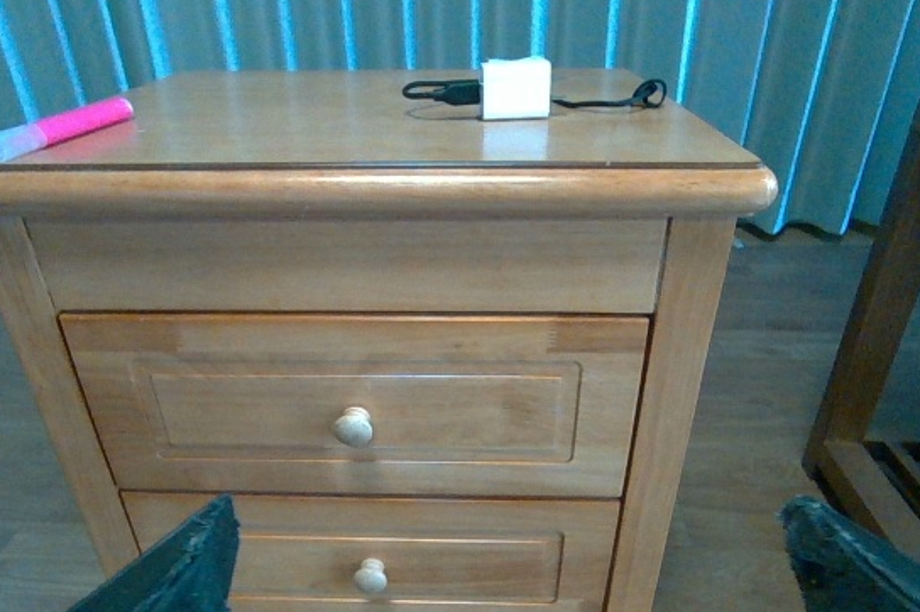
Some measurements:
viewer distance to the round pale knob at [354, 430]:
437 mm
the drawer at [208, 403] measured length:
368 mm
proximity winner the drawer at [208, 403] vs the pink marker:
The pink marker
